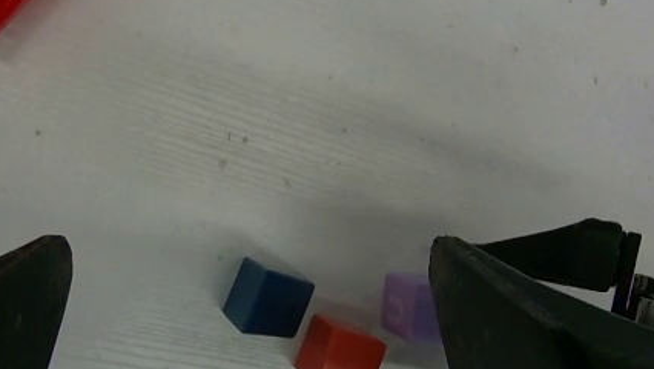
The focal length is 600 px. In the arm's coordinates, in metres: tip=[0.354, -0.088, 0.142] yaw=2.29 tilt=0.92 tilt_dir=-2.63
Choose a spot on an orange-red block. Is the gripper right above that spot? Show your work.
Orange-red block: pixel (340, 359)
Where the gripper would land: (175, 246)
Offset right in the image ≈ 0.074 m
Offset up in the image ≈ -0.051 m
Image right, in the arm's axes = (cos(yaw), sin(yaw)) = (cos(2.29), sin(2.29)) = (-0.659, 0.752)
Image up, in the arm's axes = (-sin(yaw), cos(yaw)) = (-0.752, -0.659)
Move = offset right × image right + offset up × image up = 0.074 × (-0.659, 0.752) + (-0.051) × (-0.752, -0.659) = (-0.010, 0.089) m
New position = tip + move = (0.354, -0.088) + (-0.010, 0.089) = (0.344, 0.001) m
Length of the move = √((-0.010)² + 0.089²) = 0.090 m
Lined up (within 0.02 m)? 0.090 ≥ 0.02, so no
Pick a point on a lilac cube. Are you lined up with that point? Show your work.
Lilac cube: pixel (409, 314)
Where the gripper would land: (175, 246)
Offset right in the image ≈ 0.113 m
Offset up in the image ≈ -0.034 m
Image right, in the arm's axes = (cos(yaw), sin(yaw)) = (cos(2.29), sin(2.29)) = (-0.659, 0.752)
Image up, in the arm's axes = (-sin(yaw), cos(yaw)) = (-0.752, -0.659)
Move = offset right × image right + offset up × image up = 0.113 × (-0.659, 0.752) + (-0.034) × (-0.752, -0.659) = (-0.049, 0.107) m
New position = tip + move = (0.354, -0.088) + (-0.049, 0.107) = (0.305, 0.019) m
Length of the move = √((-0.049)² + 0.107²) = 0.118 m
Lined up (within 0.02 m)? 0.118 ≥ 0.02, so no
